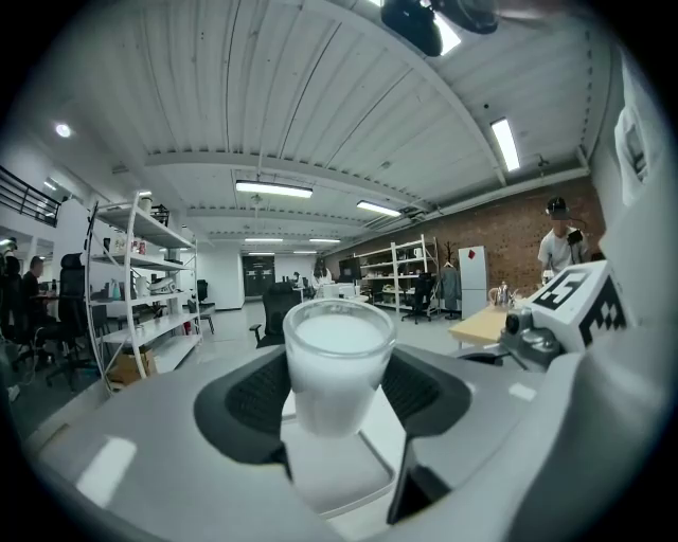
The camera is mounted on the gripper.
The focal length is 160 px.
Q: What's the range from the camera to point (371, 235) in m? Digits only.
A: 5.09
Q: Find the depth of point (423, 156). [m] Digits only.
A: 1.88
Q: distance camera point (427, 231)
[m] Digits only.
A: 3.78
